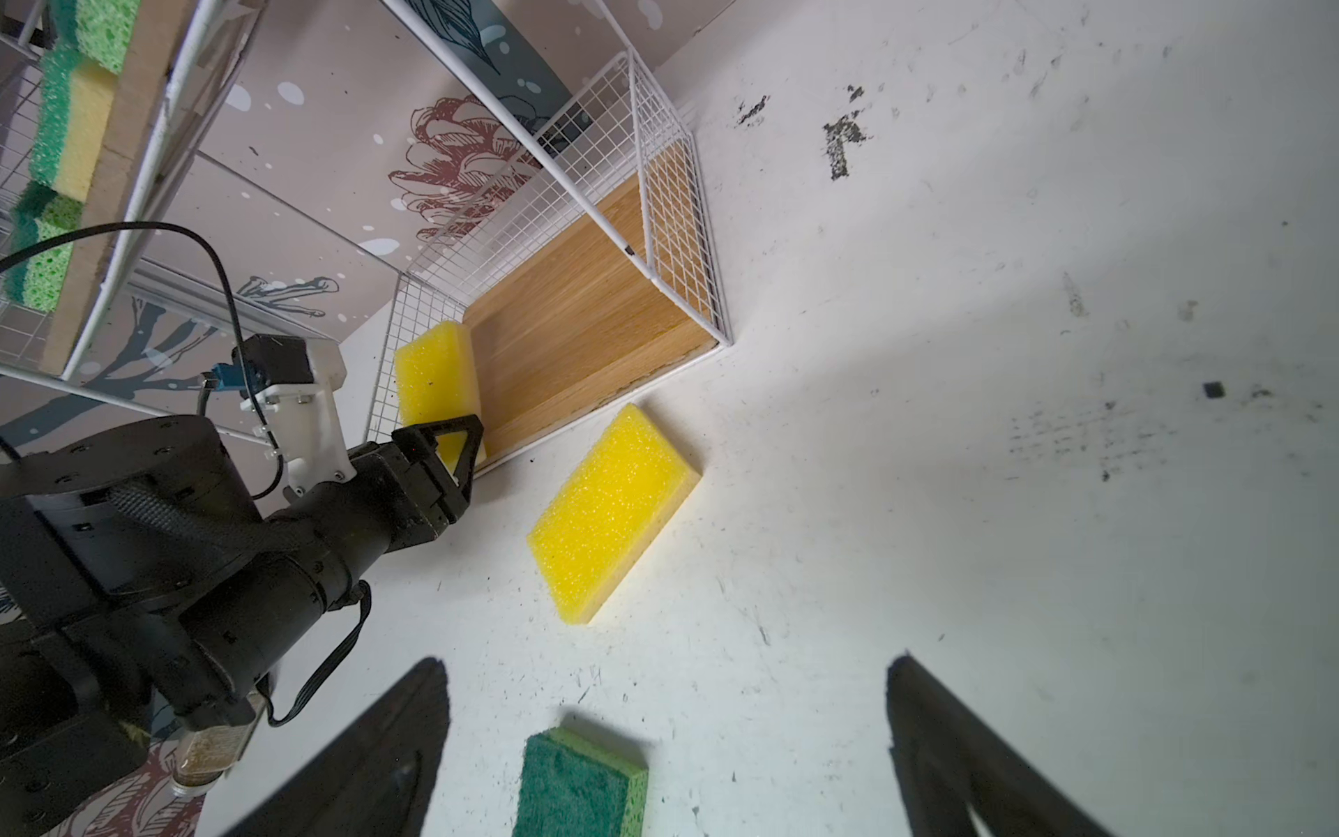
The longest visible dimension of the yellow foam sponge at 602,521 is 11.4 centimeters.
Straight-line distance, the green sponge at 583,789 to the yellow foam sponge at 602,521: 12.4 centimeters.
